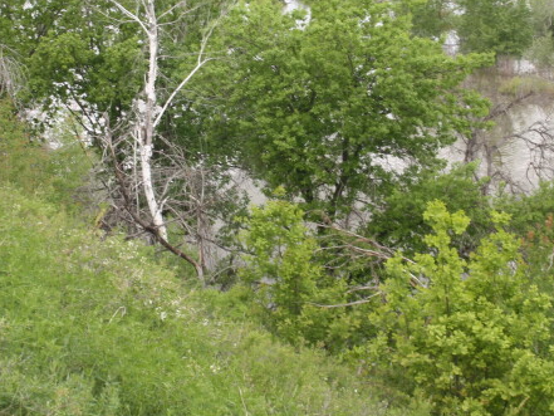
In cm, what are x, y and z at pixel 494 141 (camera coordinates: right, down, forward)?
(660, -202, 2714)

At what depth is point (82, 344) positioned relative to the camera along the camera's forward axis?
617 cm

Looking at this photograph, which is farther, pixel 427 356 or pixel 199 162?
pixel 199 162

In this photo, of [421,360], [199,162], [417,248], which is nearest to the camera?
[421,360]

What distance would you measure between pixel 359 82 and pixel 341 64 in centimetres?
53

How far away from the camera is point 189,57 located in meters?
19.2

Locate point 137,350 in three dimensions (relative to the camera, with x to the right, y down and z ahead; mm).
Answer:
(-942, 956, 6263)

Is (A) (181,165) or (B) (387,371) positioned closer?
(B) (387,371)

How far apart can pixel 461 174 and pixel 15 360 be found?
43.1ft

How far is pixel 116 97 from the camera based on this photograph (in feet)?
71.0

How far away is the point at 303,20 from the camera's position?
19738mm

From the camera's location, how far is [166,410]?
586 cm

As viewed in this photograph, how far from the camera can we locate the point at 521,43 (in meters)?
33.5

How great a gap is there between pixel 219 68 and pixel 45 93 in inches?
206

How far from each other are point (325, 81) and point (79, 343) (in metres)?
12.2

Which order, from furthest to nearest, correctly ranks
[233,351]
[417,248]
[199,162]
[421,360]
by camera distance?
[199,162], [417,248], [421,360], [233,351]

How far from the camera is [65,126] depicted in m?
18.5

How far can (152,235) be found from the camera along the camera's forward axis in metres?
16.8

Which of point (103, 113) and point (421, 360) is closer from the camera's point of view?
point (421, 360)

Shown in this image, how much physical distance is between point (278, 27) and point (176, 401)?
13462 millimetres

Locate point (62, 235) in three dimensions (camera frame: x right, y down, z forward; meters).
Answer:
(-1.96, 0.24, 8.41)

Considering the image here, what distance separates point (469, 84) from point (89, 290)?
30.8 m

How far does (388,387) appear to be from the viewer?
30.9 ft
